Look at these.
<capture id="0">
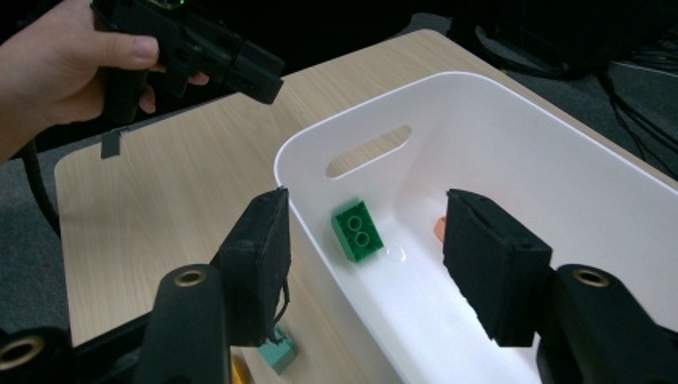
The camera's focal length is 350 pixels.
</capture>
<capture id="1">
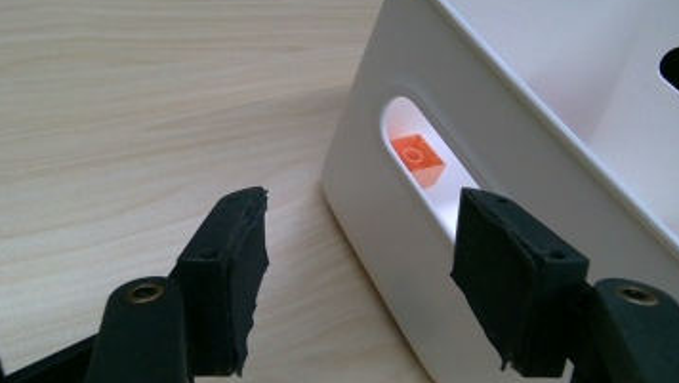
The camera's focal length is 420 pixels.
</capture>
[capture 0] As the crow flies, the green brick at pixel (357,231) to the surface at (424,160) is 9.1 centimeters.
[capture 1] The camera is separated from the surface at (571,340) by 7.1 centimeters.
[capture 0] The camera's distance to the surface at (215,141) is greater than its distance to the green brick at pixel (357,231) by 12.6 centimeters.
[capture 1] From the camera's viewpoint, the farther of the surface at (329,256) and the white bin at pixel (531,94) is the surface at (329,256).
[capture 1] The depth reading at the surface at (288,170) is 26.7 centimeters.
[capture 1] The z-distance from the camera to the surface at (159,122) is 25.9 centimeters.
